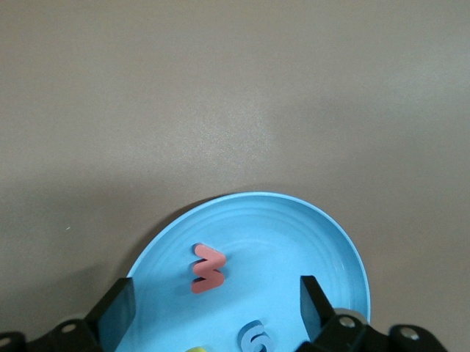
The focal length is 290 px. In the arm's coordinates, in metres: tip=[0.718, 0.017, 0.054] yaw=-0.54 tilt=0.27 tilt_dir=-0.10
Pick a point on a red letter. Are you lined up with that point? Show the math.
Red letter: at (207, 268)
Going straight down, the gripper lands at: (205, 257)
Offset right in the picture ≈ 0.001 m
Offset up in the picture ≈ -0.008 m
Picture right, in the arm's axes = (cos(yaw), sin(yaw)) = (cos(-0.54), sin(-0.54)) = (0.858, -0.514)
Picture up, in the arm's axes = (-sin(yaw), cos(yaw)) = (0.514, 0.858)
Move = offset right × picture right + offset up × picture up = 0.001 × (0.858, -0.514) + (-0.008) × (0.514, 0.858) = (-0.003, -0.007) m
New position = tip + move = (0.718, 0.017) + (-0.003, -0.007) = (0.715, 0.010) m
Distance to move = √((-0.003)² + (-0.007)²) = 0.008 m
Lined up (within 0.02 m)? 0.008 < 0.02, so yes
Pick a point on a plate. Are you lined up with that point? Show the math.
Plate: at (294, 242)
Going straight down, the gripper lands at: (205, 257)
Offset right in the picture ≈ 0.074 m
Offset up in the picture ≈ 0.006 m
Picture right, in the arm's axes = (cos(yaw), sin(yaw)) = (cos(-0.54), sin(-0.54)) = (0.858, -0.514)
Picture up, in the arm's axes = (-sin(yaw), cos(yaw)) = (0.514, 0.858)
Move = offset right × picture right + offset up × picture up = 0.074 × (0.858, -0.514) + 0.006 × (0.514, 0.858) = (0.067, -0.033) m
New position = tip + move = (0.718, 0.017) + (0.067, -0.033) = (0.785, -0.016) m
Distance to move = √(0.067² + (-0.033)²) = 0.075 m
Lined up (within 0.02 m)? 0.075 ≥ 0.02, so no
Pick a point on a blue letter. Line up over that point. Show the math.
Blue letter: at (255, 338)
Going straight down, the gripper lands at: (205, 257)
Offset right in the picture ≈ 0.037 m
Offset up in the picture ≈ -0.066 m
Picture right, in the arm's axes = (cos(yaw), sin(yaw)) = (cos(-0.54), sin(-0.54)) = (0.858, -0.514)
Picture up, in the arm's axes = (-sin(yaw), cos(yaw)) = (0.514, 0.858)
Move = offset right × picture right + offset up × picture up = 0.037 × (0.858, -0.514) + (-0.066) × (0.514, 0.858) = (-0.002, -0.076) m
New position = tip + move = (0.718, 0.017) + (-0.002, -0.076) = (0.716, -0.059) m
Distance to move = √((-0.002)² + (-0.076)²) = 0.076 m
Lined up before the move (within 0.02 m)? 0.076 ≥ 0.02, so no
